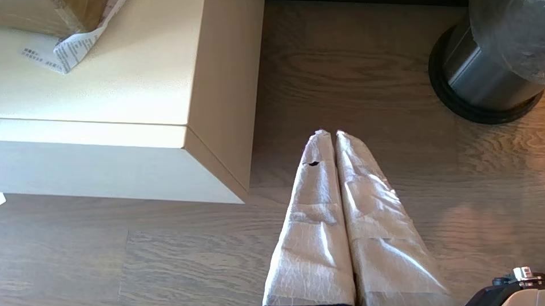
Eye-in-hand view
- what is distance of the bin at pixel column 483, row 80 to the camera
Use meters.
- 0.615m.
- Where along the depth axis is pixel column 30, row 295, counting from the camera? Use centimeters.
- 69.2cm.
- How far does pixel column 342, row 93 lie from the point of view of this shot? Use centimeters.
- 75.8cm.
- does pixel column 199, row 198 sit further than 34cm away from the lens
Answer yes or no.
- Yes.
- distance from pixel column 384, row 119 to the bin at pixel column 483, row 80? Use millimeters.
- 192mm.
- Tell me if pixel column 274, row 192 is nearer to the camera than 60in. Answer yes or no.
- Yes.
